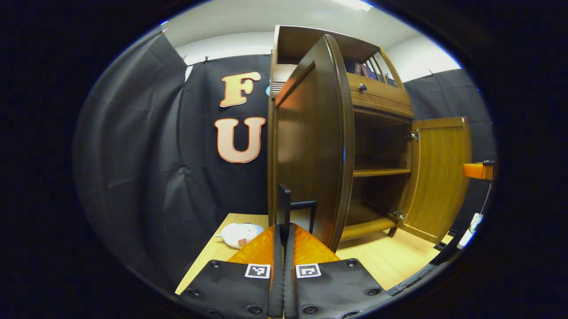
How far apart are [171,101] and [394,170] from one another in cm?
127.5

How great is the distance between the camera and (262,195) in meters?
0.884

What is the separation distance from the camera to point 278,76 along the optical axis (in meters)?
0.349

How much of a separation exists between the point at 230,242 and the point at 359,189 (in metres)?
0.755

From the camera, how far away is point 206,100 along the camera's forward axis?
826 mm

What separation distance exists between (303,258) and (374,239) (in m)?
0.659

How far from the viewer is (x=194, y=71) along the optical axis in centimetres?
79.6

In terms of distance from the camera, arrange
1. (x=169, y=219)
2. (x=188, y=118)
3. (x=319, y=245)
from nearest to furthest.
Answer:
(x=319, y=245) → (x=169, y=219) → (x=188, y=118)

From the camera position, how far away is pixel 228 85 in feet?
2.720

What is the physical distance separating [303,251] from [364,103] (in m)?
0.459

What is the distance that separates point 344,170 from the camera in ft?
0.367

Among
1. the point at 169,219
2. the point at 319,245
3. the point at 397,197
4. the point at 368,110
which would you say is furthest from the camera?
the point at 169,219

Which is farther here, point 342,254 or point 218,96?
point 218,96

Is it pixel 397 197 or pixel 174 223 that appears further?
pixel 174 223

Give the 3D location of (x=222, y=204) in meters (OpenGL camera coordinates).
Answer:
(-0.416, -0.342, -0.871)

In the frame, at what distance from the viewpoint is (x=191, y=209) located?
768mm

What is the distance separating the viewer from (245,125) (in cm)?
84.4

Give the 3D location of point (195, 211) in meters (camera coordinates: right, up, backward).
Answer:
(-0.611, -0.396, -0.797)

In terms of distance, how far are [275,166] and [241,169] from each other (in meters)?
0.558

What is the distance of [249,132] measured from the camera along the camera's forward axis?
848mm

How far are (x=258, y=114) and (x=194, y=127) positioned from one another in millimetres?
466

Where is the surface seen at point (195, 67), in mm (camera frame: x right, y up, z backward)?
(-782, 950, -798)
